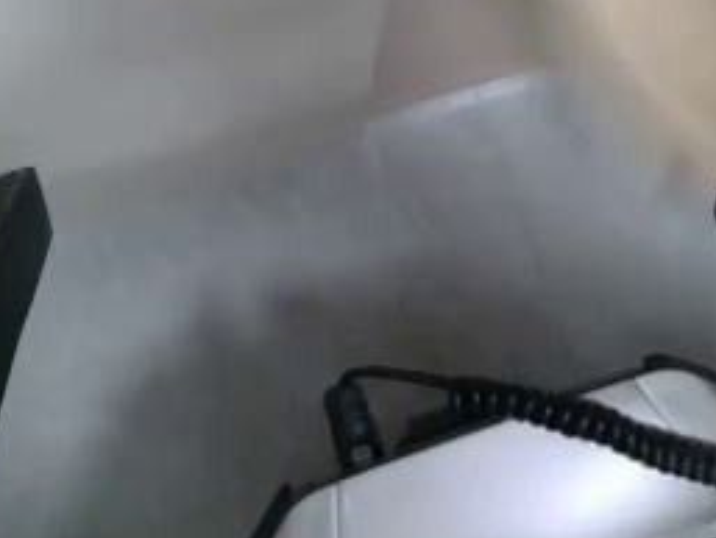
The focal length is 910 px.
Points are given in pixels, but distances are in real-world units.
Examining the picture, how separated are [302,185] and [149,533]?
0.987 ft

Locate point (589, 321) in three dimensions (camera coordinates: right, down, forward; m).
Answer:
(0.186, 0.042, 0.750)

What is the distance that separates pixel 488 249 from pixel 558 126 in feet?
0.40

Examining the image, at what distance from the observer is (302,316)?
734 mm

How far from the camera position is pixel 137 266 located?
2.383 feet

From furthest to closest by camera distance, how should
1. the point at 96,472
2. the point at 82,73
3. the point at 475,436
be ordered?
the point at 96,472, the point at 475,436, the point at 82,73

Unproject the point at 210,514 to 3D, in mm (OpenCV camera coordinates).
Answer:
(-116, 190, 710)

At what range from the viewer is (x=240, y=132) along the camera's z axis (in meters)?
0.54

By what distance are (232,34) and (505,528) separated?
0.29 m

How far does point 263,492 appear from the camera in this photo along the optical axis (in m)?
0.71

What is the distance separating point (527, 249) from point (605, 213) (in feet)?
0.24

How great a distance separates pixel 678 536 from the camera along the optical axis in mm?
501

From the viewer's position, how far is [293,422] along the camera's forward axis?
0.72 metres

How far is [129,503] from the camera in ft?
2.32

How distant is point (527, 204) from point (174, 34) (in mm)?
454

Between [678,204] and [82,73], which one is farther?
[678,204]

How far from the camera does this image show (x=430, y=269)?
0.75 metres

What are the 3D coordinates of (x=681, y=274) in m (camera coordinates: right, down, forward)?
(0.264, 0.004, 0.761)

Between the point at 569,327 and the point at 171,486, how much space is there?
0.34 metres

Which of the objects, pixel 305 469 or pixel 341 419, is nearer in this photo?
pixel 341 419

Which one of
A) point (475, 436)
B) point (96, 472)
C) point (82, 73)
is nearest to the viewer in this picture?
point (82, 73)

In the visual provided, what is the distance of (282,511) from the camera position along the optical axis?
0.50 m
